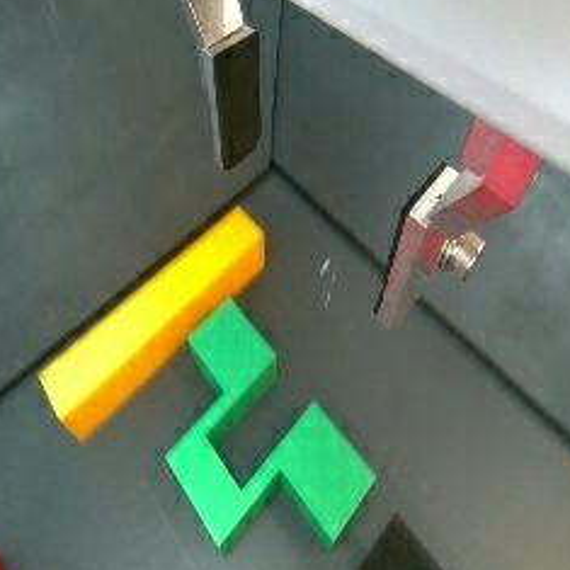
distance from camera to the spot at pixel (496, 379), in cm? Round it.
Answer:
33
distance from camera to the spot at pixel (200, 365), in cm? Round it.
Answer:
32
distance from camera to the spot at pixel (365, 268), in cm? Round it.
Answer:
38
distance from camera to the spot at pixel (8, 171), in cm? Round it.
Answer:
29
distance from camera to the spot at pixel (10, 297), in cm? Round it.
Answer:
31
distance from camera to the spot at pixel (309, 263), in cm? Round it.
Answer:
39
